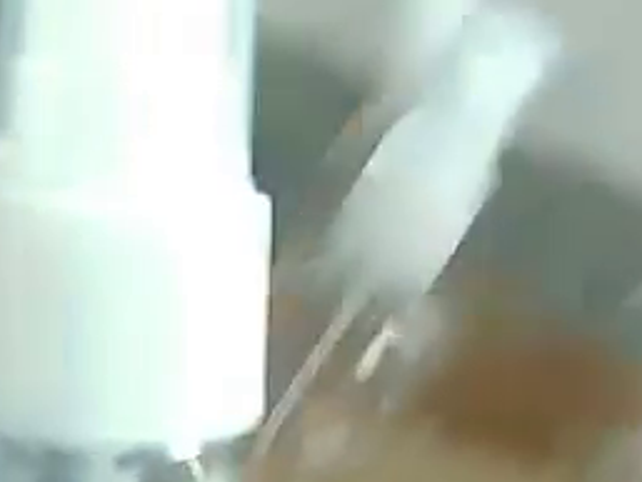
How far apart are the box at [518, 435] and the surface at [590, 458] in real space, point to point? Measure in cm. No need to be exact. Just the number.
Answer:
2
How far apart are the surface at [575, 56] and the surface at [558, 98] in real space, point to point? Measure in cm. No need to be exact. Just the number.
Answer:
2
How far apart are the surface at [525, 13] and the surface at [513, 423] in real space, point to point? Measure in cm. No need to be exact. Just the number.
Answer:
18
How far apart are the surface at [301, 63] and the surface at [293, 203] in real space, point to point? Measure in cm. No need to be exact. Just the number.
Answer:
9
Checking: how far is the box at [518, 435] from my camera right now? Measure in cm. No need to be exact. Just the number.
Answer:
33
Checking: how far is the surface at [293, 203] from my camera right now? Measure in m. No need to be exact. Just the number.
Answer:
0.41
